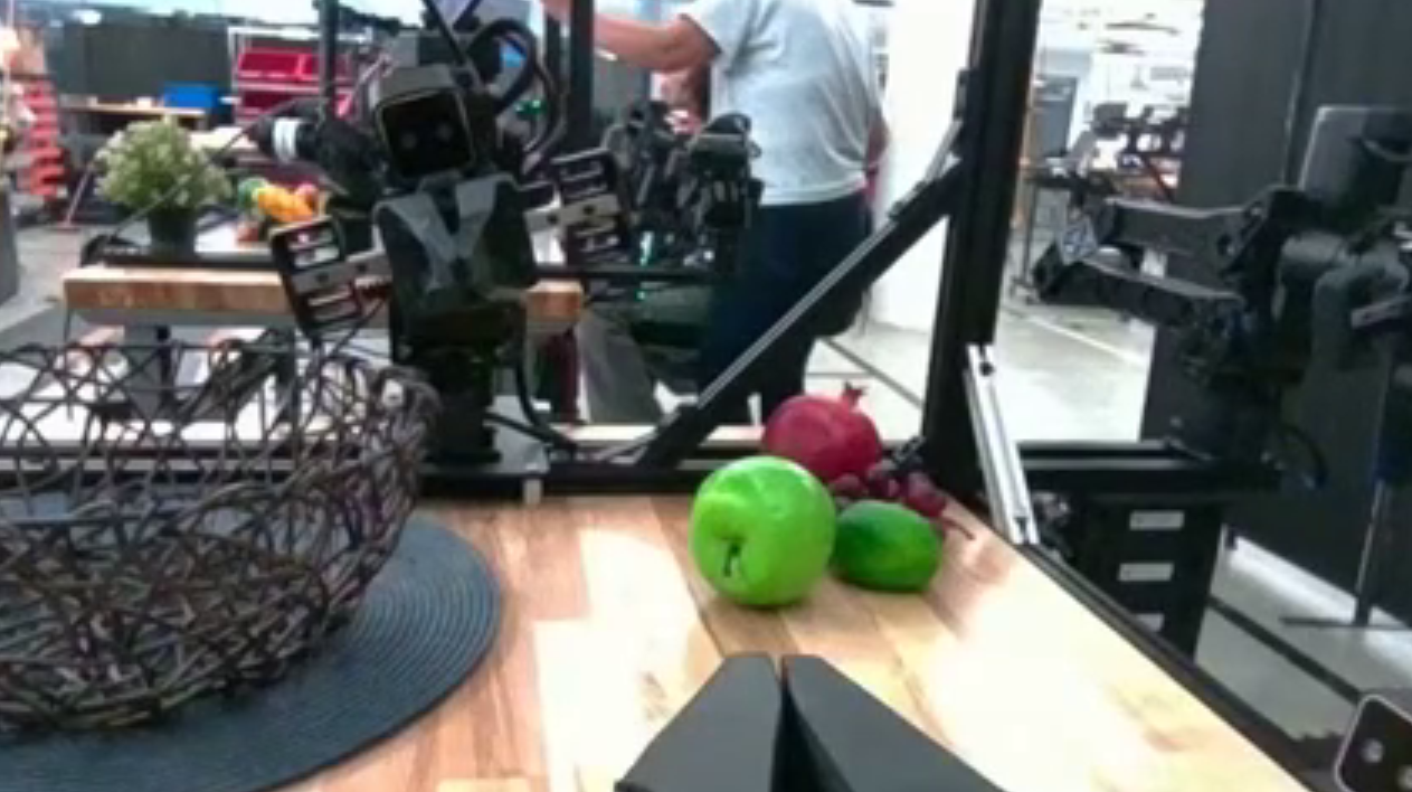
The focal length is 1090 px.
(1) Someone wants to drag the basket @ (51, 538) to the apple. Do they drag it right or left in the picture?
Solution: right
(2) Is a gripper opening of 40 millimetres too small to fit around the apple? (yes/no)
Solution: yes
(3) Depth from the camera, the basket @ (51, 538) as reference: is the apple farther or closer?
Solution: farther
